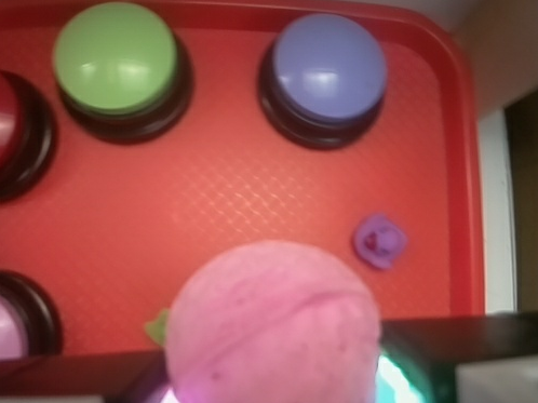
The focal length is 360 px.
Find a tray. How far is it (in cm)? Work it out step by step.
Pixel: (120, 220)
Edges: (48, 173), (475, 154)
Apparent size = sqrt((475 - 48)^2 + (173 - 154)^2) = 427 px
True size: about 29.3 cm
Depth = focal length * true size / apparent size = 360 * 29.3 / 427 = 24.7 cm
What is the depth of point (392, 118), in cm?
25.9
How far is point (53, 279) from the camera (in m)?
0.220
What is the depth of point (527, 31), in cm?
19.5
